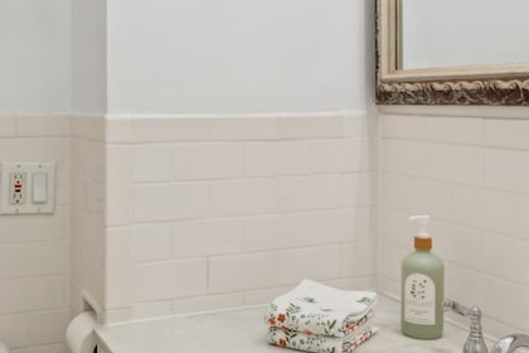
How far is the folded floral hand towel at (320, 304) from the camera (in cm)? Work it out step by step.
Opposite edges: (272, 301), (369, 318)
Physical size ≈ 16.4 cm
Apparent size = √((369 - 272)² + (318 - 301)²) = 98 px
Focal length ≈ 730 px
Depth = focal length · physical size / apparent size = 730 · 16.4 / 98 = 122.2 cm
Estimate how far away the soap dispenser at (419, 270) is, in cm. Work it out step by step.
Opposite edges: (422, 215), (421, 340)
Physical size ≈ 21.3 cm
Apparent size = √((422 - 421)² + (340 - 215)²) = 125 px
Depth = focal length · physical size / apparent size = 730 · 21.3 / 125 = 124.4 cm
